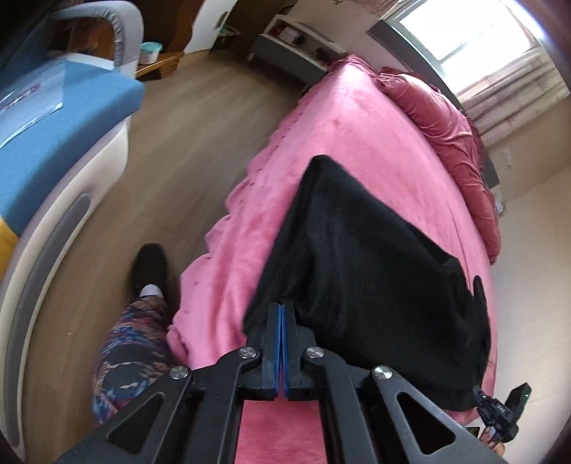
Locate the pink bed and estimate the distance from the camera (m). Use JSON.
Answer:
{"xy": [357, 118], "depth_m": 0.370}

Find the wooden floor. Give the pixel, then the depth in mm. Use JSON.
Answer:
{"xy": [186, 118], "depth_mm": 727}

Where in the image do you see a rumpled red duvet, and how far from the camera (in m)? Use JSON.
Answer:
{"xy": [445, 118], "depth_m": 0.740}

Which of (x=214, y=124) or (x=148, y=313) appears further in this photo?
(x=214, y=124)

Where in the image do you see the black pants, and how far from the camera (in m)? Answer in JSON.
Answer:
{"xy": [363, 257], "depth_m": 0.181}

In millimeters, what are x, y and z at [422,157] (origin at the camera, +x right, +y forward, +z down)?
(449, 549, -287)

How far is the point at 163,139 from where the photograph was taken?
651 millimetres

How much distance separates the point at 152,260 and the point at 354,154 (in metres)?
0.511

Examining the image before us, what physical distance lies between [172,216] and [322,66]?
131.7 centimetres

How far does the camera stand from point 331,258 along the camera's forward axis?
0.159m

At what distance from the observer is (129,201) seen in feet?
1.748

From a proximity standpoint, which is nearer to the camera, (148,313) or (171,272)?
(148,313)

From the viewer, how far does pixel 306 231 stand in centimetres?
16.1

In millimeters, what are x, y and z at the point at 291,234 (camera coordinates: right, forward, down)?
(7, 166, -10)

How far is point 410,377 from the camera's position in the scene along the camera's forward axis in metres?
0.147

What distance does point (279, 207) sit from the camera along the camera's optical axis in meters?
0.226

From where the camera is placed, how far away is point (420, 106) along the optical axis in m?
0.730

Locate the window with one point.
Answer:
(464, 28)

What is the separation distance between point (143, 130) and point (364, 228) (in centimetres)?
84.4

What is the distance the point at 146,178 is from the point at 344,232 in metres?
0.662

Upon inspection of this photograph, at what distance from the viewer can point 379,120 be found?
17.39 inches

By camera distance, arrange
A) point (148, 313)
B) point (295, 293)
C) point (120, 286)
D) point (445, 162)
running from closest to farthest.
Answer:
point (295, 293) < point (148, 313) < point (120, 286) < point (445, 162)
